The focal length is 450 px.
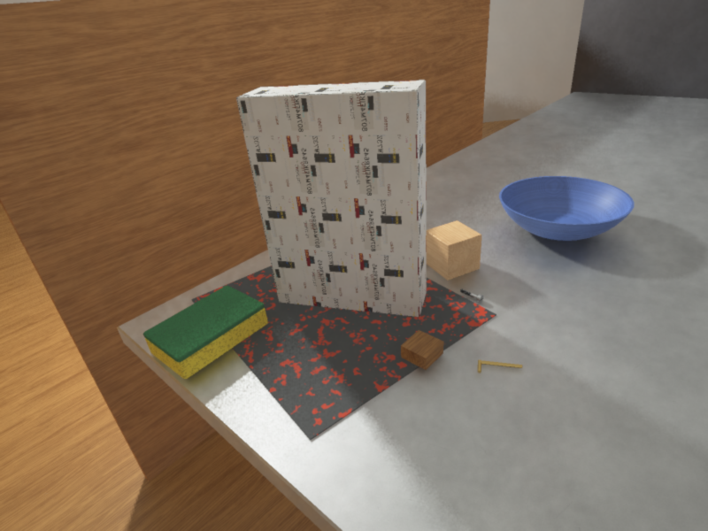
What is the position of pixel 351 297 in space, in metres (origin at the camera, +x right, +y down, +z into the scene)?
(-0.003, 0.038, 0.534)

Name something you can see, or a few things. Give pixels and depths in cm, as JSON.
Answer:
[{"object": "sponge", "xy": [205, 330], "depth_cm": 48.6}, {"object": "block", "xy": [453, 250], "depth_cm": 56.5}, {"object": "box", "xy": [342, 192], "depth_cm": 46.5}]

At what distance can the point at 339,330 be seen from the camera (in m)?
0.51

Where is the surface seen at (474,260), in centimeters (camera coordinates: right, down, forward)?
(15.9, -0.6, 59.0)

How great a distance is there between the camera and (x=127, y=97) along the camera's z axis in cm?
79.4

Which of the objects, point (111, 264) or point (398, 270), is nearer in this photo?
point (398, 270)

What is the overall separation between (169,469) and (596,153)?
1224mm

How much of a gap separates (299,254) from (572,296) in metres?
0.33

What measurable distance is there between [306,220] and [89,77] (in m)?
0.53

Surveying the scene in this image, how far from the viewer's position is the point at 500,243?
0.66 metres

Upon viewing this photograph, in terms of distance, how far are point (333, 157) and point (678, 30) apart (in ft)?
4.32

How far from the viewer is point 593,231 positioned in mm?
595

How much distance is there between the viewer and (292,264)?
53.3cm

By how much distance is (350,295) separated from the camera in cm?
53.3

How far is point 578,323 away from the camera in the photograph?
49.1 cm

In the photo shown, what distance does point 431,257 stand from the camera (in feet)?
1.99

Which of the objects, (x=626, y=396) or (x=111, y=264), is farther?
(x=111, y=264)

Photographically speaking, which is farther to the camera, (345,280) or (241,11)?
(241,11)
